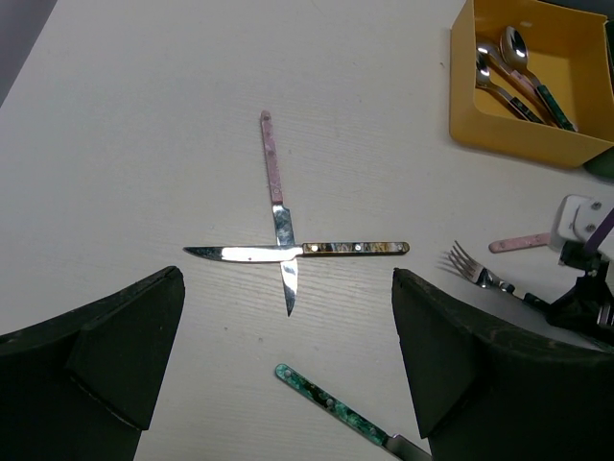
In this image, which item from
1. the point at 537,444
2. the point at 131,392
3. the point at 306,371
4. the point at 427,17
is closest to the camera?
the point at 537,444

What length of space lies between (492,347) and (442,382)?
0.03 meters

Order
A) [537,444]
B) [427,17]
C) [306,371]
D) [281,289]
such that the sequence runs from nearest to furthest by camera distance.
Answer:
1. [537,444]
2. [306,371]
3. [281,289]
4. [427,17]

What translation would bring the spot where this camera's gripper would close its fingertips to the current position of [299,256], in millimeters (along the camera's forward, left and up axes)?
(241, -5, -7)

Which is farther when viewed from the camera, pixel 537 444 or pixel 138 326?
pixel 138 326

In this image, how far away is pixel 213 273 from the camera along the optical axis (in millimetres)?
374

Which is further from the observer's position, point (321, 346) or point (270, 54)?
point (270, 54)

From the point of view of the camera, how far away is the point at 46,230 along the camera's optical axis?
368mm

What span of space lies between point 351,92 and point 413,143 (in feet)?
0.33

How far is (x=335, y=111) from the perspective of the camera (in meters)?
0.46

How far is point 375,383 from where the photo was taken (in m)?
0.36

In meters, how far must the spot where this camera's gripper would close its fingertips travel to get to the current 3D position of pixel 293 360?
0.23

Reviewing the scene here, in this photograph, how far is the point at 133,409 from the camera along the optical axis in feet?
0.35

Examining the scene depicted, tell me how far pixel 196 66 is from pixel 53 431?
0.46m

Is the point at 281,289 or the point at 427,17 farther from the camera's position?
the point at 427,17

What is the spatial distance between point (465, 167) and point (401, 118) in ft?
0.32

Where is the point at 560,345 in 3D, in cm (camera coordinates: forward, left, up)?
(7.5, -5.3, -2.2)

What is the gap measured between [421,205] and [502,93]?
0.21m

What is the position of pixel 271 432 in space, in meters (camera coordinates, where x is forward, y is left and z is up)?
(0.332, 0.025, -0.176)

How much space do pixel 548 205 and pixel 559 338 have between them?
15.8 cm

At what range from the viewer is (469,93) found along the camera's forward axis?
1.406ft

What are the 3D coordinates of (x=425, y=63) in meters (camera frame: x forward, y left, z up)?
(0.505, -0.170, 0.230)

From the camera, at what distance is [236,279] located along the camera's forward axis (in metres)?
0.37

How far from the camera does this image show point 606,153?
44.6 centimetres

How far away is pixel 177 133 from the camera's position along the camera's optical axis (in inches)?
16.62

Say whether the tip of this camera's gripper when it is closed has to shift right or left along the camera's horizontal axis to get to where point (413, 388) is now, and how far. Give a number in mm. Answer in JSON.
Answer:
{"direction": "right", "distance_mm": 42}

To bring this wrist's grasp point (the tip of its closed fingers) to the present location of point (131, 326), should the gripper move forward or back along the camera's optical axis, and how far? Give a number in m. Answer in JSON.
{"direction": "back", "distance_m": 0.045}
